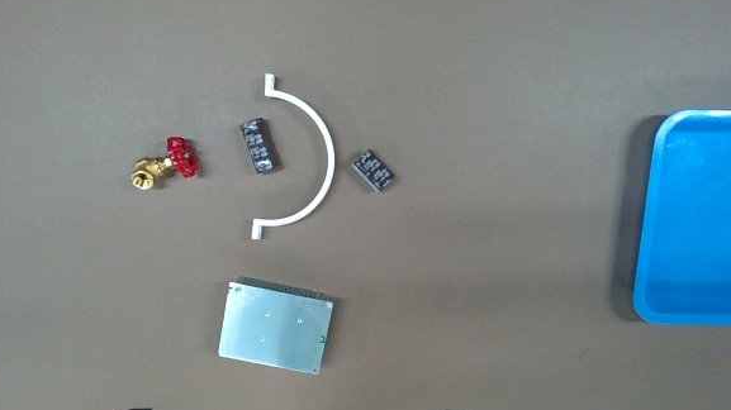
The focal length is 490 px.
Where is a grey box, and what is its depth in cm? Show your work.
Pixel: (276, 323)
Opposite edges: (225, 315), (327, 335)
Span in pixels = √((327 − 225)² + (335 − 315)²) = 104 px
True span ≈ 12.9 cm
Depth = focal length × true span ÷ span in pixels = 490 × 12.9 ÷ 104 = 60.8 cm
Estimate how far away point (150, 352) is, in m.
0.658
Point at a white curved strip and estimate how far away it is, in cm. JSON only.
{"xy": [259, 224], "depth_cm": 60.6}
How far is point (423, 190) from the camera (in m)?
0.618
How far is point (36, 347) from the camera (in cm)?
65.7
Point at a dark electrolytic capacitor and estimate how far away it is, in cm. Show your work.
Pixel: (256, 129)
Opposite edges: (252, 119), (269, 172)
Span in pixels = √((269 − 252)² + (172 − 119)²) = 56 px
True span ≈ 6.5 cm
Depth = focal length × true span ÷ span in pixels = 490 × 6.5 ÷ 56 = 56.9 cm
